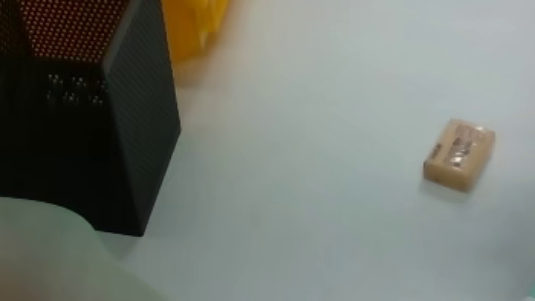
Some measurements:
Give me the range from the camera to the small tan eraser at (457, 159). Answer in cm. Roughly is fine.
42cm
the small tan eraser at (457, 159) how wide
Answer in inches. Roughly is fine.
1in
